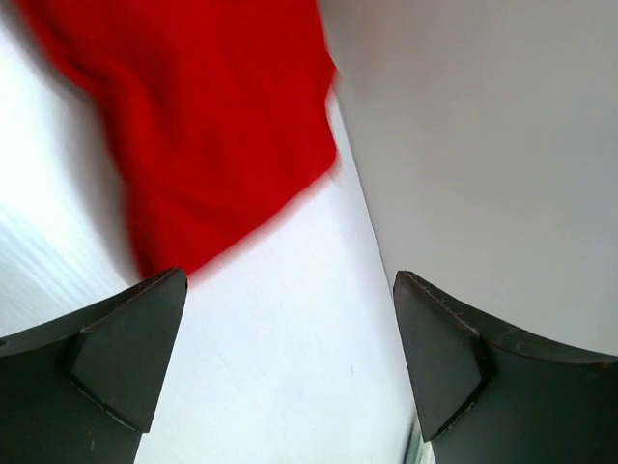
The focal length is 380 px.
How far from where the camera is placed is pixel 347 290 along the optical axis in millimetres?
490

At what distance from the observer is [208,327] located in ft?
0.913

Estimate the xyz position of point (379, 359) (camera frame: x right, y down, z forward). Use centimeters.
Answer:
(12.7, 20.0, 61.3)

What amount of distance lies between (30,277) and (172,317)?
91 mm

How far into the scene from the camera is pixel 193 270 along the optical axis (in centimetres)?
24.5

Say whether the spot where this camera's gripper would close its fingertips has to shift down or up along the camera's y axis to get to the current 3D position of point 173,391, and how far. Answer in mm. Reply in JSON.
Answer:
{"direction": "down", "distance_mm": 88}

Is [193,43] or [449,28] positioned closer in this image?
[193,43]

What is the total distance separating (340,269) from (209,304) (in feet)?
0.733

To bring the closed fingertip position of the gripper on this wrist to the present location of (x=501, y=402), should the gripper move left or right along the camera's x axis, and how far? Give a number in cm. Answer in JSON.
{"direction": "right", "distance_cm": 4.2}

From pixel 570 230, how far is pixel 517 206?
6.8 cm

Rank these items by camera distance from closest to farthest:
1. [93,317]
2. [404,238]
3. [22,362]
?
[22,362] < [93,317] < [404,238]

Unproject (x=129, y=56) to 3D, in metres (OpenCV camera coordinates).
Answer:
(-0.085, -0.089, 0.187)

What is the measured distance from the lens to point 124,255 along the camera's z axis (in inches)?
8.56

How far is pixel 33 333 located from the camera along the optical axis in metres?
0.082

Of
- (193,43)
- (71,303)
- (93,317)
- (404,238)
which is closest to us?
(93,317)

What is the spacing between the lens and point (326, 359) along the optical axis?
1.479ft

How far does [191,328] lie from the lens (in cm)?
26.5

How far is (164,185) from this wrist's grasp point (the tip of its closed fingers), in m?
0.104

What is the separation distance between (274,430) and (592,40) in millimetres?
454

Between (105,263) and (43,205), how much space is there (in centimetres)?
4.4

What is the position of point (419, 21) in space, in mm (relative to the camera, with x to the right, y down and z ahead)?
(115, -209, 368)

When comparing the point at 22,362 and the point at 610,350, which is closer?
the point at 22,362

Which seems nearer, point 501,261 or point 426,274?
point 501,261

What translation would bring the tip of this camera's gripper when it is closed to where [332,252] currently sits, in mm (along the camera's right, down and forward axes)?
(42, 3, 301)

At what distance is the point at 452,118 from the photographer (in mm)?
413

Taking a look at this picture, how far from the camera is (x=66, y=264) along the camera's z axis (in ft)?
0.624

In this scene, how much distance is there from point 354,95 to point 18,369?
1.399ft
